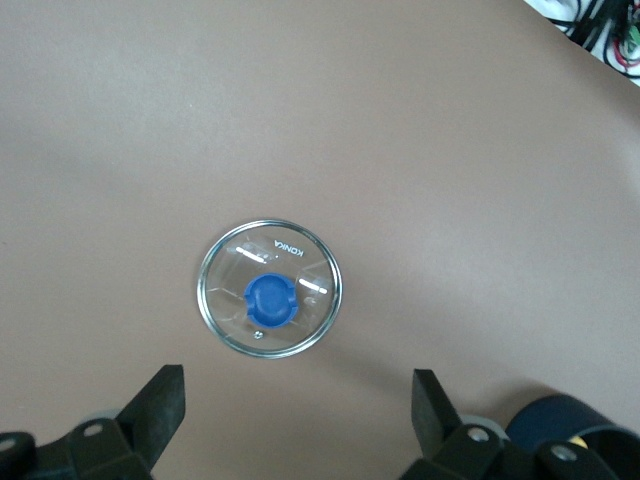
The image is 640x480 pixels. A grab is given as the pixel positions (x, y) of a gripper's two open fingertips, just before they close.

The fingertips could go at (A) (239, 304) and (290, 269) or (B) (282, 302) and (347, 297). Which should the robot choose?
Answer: A

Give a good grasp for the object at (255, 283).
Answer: [[236, 295], [303, 291]]

